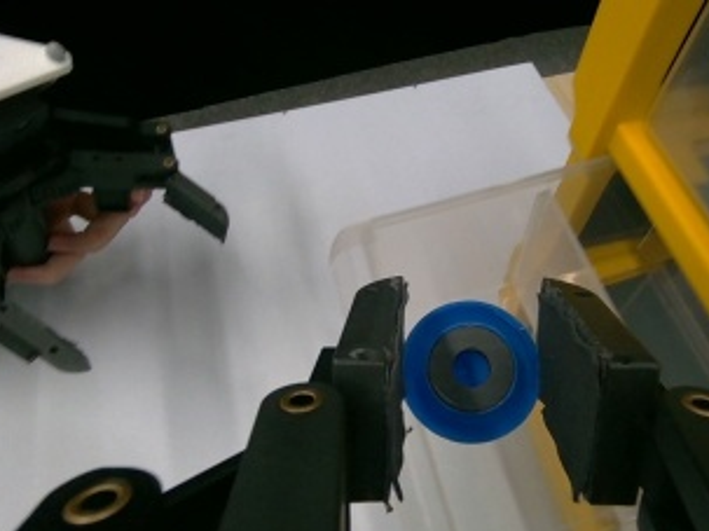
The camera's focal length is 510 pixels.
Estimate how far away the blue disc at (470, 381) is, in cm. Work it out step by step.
Actual size ~ 2.4 cm
Opposite edges: (470, 300), (470, 443)
Size in pixels = 443 - 300 = 143 px
Distance = focal length * actual size / size in pixels = 510 * 2.4 / 143 = 8.6 cm
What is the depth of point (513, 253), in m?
0.220
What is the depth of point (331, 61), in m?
1.258
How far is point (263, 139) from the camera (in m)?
0.448
